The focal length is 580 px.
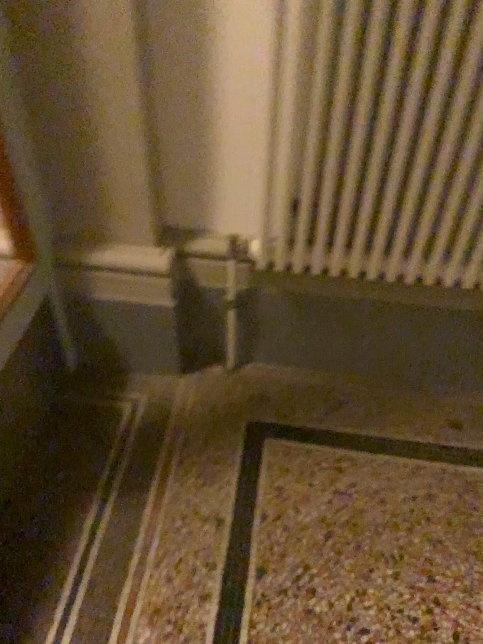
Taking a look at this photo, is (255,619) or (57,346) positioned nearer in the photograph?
(255,619)

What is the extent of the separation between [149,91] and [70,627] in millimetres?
1185

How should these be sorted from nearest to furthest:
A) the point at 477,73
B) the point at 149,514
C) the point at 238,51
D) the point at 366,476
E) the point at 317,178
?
the point at 477,73 → the point at 238,51 → the point at 317,178 → the point at 149,514 → the point at 366,476

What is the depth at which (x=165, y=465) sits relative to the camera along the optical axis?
153 centimetres

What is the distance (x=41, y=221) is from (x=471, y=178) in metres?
0.98

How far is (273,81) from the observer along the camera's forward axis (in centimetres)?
128

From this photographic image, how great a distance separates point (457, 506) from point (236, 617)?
62 centimetres

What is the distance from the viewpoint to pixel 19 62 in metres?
1.22

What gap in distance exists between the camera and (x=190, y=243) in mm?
1554

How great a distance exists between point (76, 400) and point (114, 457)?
0.75 ft

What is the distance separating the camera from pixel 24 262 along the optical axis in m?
1.44

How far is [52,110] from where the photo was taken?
128cm

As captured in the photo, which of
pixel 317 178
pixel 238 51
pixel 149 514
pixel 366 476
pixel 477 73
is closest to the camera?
pixel 477 73

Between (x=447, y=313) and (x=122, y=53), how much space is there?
1038 mm

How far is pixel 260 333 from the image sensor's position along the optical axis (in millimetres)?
1741

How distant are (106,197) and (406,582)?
1145mm

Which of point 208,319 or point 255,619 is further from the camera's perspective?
point 208,319

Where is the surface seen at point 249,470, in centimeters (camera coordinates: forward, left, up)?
(152, -2, -39)

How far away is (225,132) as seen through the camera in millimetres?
1376

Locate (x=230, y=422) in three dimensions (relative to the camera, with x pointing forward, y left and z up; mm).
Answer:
(1645, 31, -283)

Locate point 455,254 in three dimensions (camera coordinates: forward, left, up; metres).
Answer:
(1.39, -0.51, 0.16)

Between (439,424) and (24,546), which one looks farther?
(439,424)

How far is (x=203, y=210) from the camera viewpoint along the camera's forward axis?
152 cm
